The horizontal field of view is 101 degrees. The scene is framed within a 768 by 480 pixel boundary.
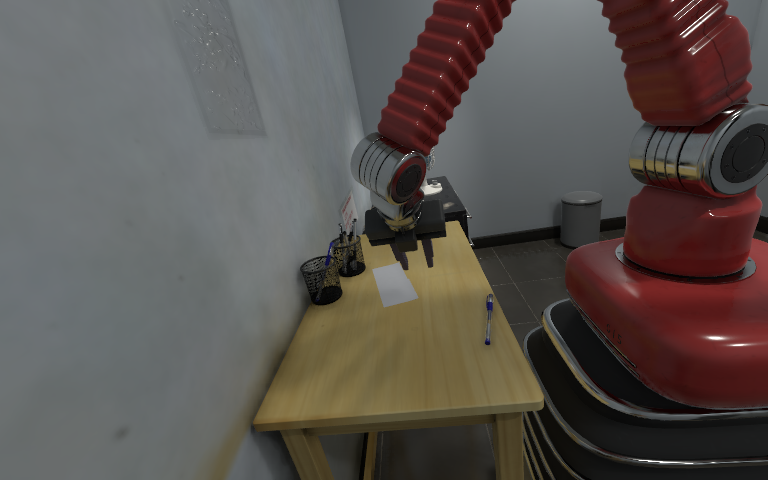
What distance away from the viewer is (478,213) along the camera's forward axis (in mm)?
2488

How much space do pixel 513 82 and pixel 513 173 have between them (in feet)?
2.02

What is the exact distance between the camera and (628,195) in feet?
7.77

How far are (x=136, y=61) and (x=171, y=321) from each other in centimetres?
31.9

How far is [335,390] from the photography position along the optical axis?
0.52 metres

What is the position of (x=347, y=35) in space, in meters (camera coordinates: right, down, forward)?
(-0.240, -1.347, 2.079)

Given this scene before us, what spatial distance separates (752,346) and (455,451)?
1.01 metres

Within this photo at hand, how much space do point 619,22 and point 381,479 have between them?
1341 millimetres

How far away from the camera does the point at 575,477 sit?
0.56 m

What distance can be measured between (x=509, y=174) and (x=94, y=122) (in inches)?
94.89

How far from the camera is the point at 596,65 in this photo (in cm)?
206.2

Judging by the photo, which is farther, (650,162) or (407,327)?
(407,327)

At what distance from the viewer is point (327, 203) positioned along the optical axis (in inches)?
43.74

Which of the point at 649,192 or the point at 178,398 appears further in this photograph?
the point at 649,192

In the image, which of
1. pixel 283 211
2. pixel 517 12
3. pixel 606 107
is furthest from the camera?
pixel 606 107

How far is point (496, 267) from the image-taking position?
2263 millimetres

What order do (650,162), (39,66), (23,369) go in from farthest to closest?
(650,162) > (39,66) > (23,369)

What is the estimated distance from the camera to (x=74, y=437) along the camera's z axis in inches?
10.45

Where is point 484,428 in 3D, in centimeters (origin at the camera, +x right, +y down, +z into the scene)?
(37.9, 71.2, 119.2)

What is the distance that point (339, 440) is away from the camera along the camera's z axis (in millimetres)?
887

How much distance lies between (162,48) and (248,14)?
370 millimetres

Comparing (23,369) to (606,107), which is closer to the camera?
(23,369)

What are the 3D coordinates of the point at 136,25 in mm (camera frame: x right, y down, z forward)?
(-308, -267, 393)
